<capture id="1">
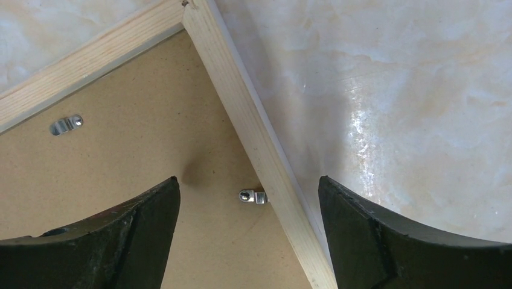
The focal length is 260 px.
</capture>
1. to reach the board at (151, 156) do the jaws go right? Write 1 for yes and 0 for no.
0
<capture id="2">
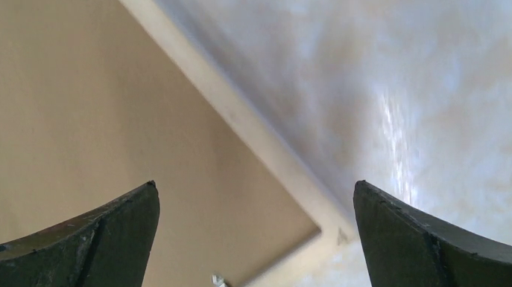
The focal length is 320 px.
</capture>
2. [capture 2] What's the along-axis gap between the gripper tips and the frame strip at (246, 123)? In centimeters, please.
6 centimeters
